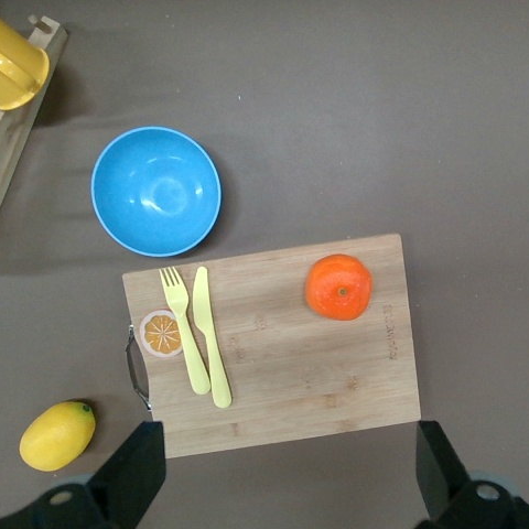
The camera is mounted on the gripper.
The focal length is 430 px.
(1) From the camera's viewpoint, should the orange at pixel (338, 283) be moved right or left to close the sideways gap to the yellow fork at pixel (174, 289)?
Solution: Left
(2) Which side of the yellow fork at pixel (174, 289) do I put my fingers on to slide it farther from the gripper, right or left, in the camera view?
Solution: Right
